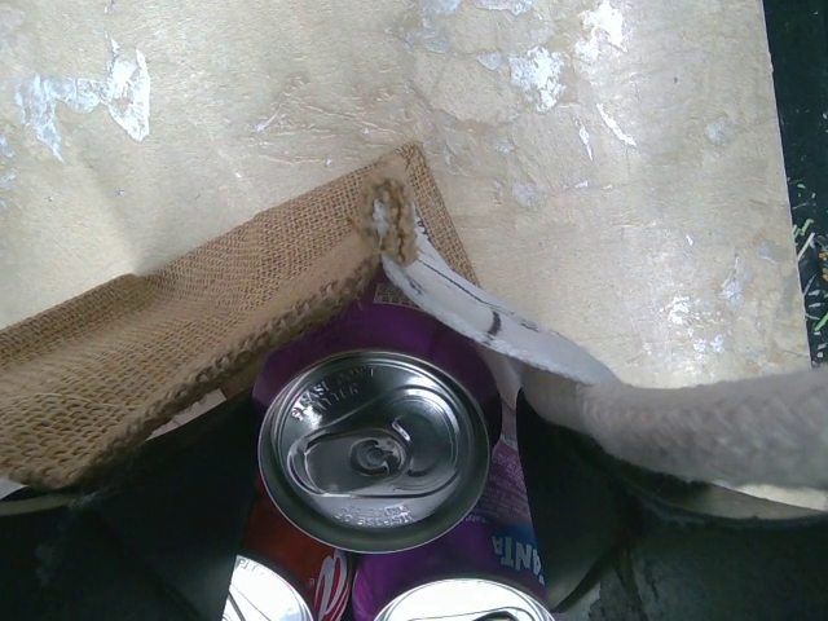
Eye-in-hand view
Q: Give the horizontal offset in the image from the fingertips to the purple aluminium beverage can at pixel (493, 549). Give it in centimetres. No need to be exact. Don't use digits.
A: Three centimetres to the right
